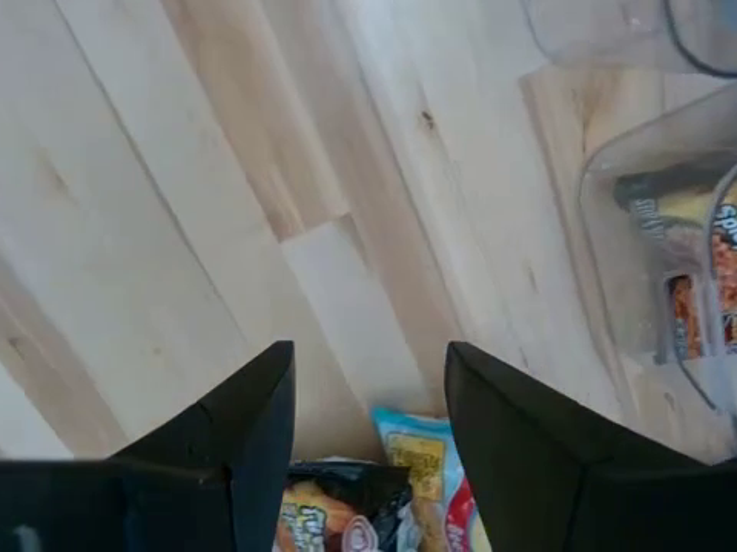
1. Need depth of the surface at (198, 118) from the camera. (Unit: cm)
about 24.8 centimetres
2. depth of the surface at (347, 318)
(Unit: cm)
about 30.0 centimetres
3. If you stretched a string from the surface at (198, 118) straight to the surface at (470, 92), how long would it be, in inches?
about 5.7 inches
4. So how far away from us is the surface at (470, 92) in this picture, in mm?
about 271 millimetres
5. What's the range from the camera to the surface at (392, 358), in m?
about 0.315 metres
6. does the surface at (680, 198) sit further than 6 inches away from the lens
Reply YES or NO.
YES
